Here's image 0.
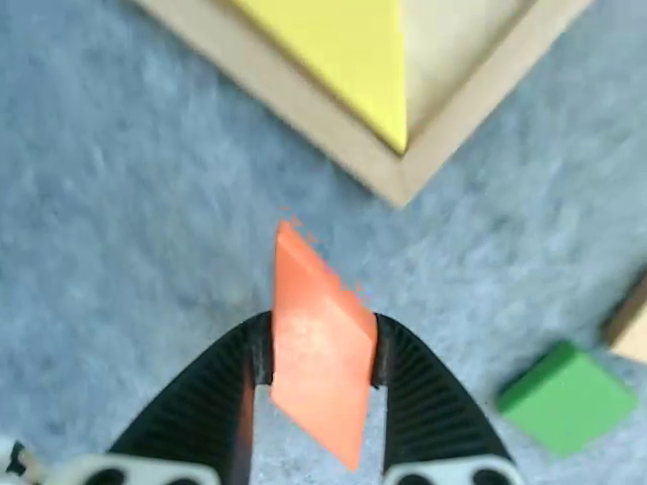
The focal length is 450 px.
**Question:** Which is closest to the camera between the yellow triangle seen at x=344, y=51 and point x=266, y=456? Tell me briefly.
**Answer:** the yellow triangle seen at x=344, y=51

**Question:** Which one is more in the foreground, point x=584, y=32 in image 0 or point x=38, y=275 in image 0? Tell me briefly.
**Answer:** Should be point x=584, y=32 in image 0.

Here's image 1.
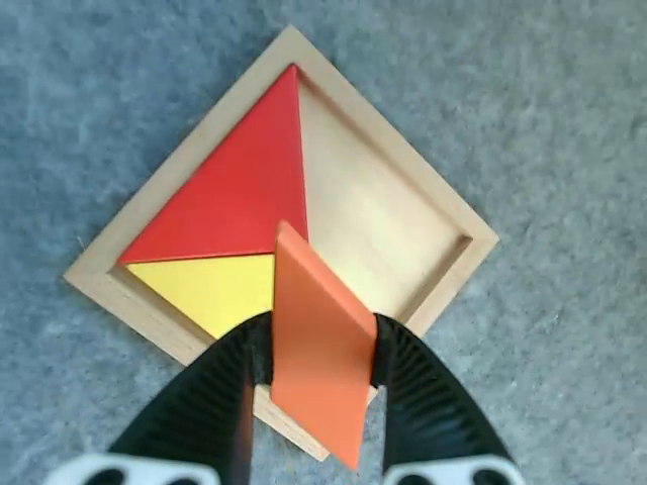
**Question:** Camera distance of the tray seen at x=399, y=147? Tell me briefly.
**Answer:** The camera is 7.2 in from the tray seen at x=399, y=147.

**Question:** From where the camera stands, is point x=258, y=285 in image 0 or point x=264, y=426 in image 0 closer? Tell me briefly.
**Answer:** Point x=258, y=285 in image 0 is closer to the camera.

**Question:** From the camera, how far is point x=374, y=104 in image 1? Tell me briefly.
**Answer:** The camera is 7.4 in from point x=374, y=104 in image 1.

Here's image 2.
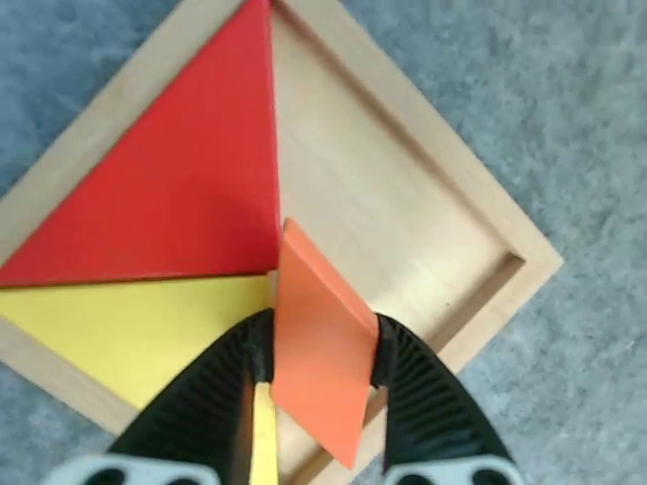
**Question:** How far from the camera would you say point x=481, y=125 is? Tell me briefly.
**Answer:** It's roughly 4.9 in from the lens.

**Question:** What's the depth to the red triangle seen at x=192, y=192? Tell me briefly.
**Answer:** Approximately 4.3 in.

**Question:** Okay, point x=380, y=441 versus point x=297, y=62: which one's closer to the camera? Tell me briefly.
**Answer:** Point x=297, y=62 sits closer.

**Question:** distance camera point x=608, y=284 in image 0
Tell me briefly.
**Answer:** The camera is 5.8 in from point x=608, y=284 in image 0.

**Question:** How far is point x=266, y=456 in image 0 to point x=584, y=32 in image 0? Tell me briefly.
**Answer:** It's about 7.0 in.

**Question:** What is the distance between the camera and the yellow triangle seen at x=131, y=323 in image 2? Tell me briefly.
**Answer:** Depth: 4.5 in.

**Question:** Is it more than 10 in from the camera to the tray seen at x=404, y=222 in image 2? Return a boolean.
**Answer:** False

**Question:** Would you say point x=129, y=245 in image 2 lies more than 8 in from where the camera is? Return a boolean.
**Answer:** False

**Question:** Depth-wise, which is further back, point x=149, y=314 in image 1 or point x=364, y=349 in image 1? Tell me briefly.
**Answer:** Point x=149, y=314 in image 1.

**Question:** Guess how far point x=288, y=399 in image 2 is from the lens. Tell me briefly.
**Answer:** Estimated at 4.7 in.

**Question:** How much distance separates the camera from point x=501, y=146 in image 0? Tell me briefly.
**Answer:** Approximately 5.1 in.

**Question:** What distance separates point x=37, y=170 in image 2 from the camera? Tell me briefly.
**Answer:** Its depth is about 4.0 in.

